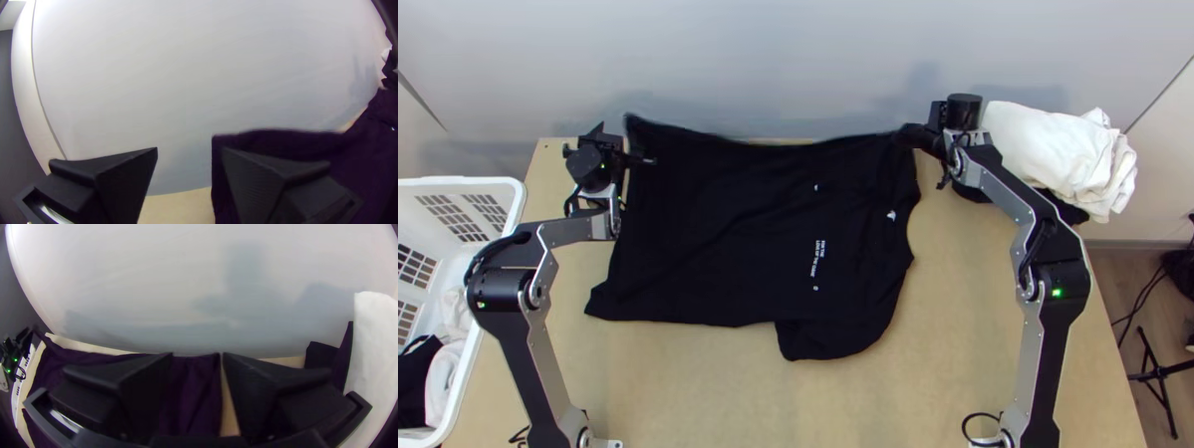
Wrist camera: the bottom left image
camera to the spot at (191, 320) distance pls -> 33.4 cm
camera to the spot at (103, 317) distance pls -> 40.3 cm
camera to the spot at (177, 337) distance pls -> 39.1 cm
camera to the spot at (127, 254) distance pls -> 23.4 cm
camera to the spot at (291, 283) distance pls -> 21.6 cm
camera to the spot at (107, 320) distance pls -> 40.8 cm
